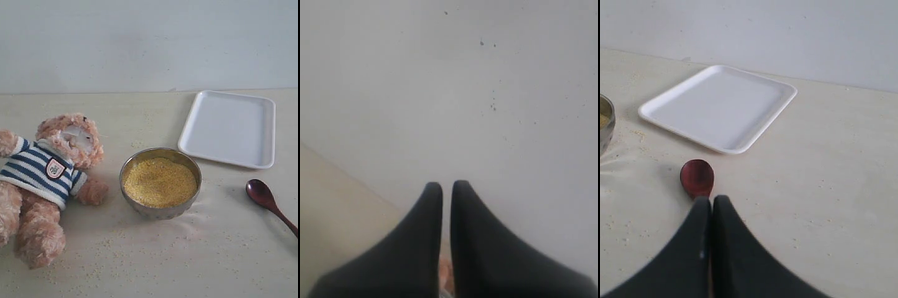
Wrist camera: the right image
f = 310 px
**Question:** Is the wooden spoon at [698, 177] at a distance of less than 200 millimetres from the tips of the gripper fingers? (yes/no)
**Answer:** No.

